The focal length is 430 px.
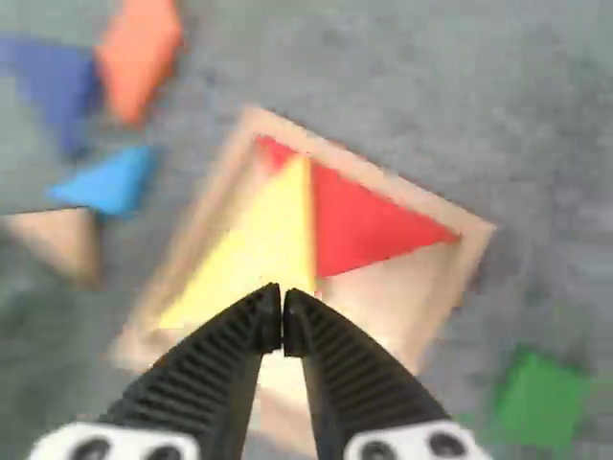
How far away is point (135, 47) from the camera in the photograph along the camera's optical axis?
21.2cm

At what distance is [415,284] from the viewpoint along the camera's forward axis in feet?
0.680

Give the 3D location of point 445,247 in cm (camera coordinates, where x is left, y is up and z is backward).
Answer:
(-6.9, -1.1, -20.8)

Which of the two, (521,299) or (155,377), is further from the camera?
(521,299)

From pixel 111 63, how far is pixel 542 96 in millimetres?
209

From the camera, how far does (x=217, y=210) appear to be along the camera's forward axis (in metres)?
0.208

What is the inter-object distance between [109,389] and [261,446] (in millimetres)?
77

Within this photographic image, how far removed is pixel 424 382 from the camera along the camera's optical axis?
0.683ft

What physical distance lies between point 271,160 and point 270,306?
0.106m

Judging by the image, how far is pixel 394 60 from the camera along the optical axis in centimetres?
21.6

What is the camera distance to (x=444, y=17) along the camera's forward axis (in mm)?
212

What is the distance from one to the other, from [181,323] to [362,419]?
144mm

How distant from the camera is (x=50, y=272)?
0.700 feet

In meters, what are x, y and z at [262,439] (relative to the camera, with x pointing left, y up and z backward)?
(0.018, -0.102, -0.207)

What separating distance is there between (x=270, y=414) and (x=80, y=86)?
18.3 centimetres

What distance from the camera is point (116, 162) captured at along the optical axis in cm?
21.3

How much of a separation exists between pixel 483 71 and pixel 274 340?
0.561 ft

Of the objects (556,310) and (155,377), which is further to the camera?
(556,310)

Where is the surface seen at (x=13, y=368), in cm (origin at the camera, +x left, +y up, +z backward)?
(13.9, -7.0, -21.1)

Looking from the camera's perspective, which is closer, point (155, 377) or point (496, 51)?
point (155, 377)

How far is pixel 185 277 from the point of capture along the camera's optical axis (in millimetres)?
209
